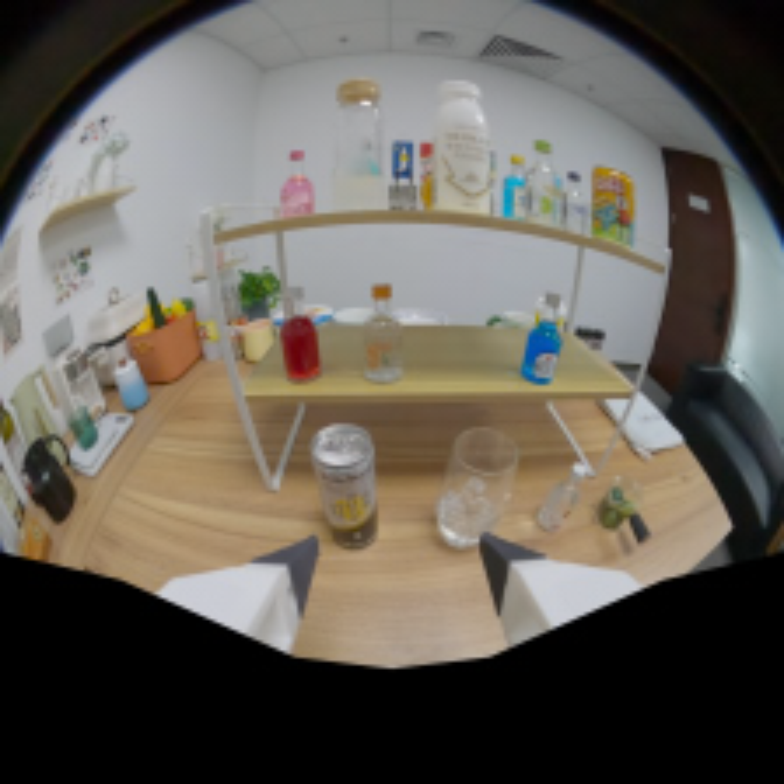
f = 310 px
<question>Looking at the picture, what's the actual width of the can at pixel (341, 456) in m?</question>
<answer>0.046 m</answer>
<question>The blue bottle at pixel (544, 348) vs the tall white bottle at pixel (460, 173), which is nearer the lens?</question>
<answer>the tall white bottle</answer>
